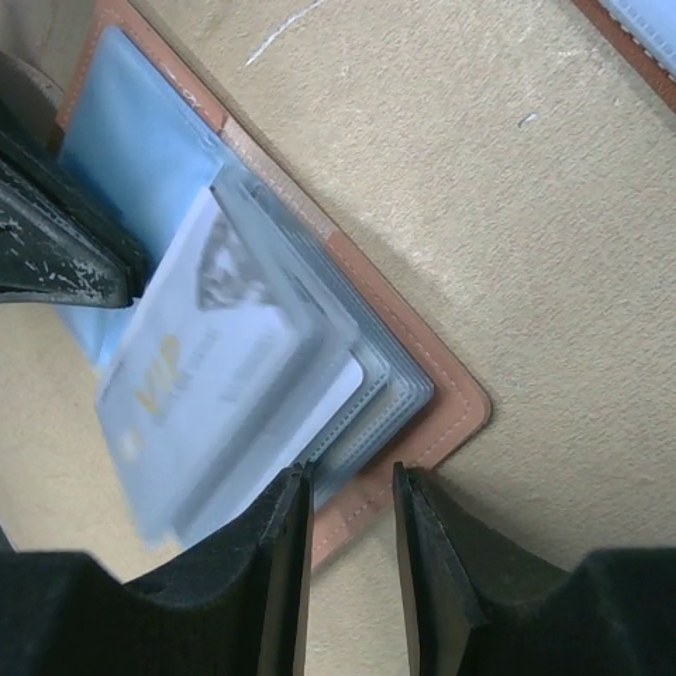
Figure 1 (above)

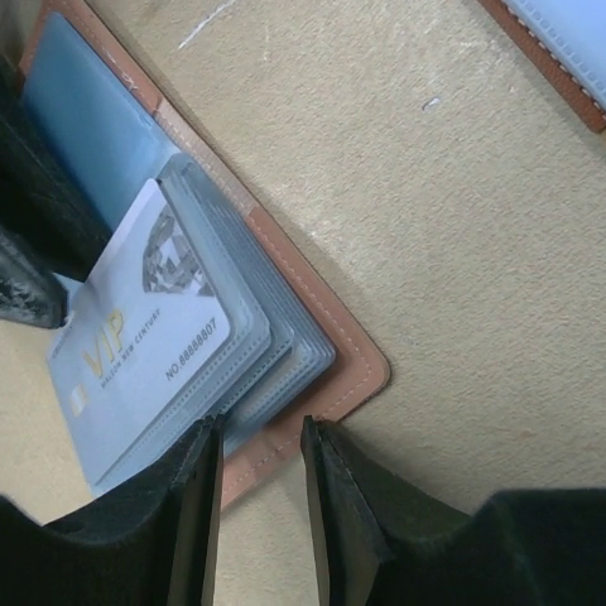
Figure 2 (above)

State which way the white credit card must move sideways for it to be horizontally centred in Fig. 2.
Right.
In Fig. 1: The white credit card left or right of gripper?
Left.
